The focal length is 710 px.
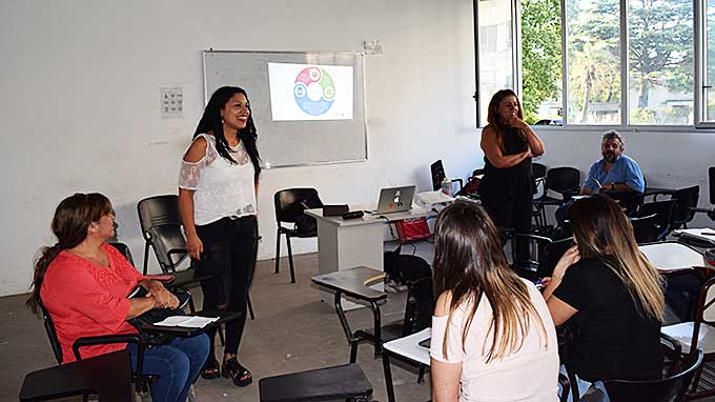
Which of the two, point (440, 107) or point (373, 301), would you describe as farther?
point (440, 107)

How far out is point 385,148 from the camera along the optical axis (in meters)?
8.18

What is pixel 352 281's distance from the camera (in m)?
3.64

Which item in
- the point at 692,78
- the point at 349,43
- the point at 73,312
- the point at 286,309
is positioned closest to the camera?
the point at 73,312

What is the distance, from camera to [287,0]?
24.3 ft

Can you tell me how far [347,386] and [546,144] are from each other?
21.4 ft

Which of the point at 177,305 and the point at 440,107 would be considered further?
the point at 440,107

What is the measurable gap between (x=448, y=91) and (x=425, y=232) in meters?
1.73

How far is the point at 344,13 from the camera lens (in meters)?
7.77

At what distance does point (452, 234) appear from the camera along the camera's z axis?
6.77ft

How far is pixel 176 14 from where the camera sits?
22.5 feet

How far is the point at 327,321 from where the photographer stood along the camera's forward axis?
5.18m

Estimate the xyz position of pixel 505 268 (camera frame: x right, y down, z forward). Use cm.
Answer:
(43, 20, 206)

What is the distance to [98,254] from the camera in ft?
10.3

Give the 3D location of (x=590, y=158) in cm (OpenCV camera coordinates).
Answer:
(253, -46, 773)

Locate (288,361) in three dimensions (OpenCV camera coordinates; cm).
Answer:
(-42, 99, 439)

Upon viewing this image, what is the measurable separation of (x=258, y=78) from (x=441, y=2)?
8.34 ft

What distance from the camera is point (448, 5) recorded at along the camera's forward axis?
845 cm

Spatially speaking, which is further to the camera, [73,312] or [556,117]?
[556,117]

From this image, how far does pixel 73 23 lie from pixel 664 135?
18.4ft

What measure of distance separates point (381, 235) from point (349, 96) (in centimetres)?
287

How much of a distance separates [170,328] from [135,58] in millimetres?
4440

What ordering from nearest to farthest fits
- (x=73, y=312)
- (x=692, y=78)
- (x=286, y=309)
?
(x=73, y=312) → (x=286, y=309) → (x=692, y=78)
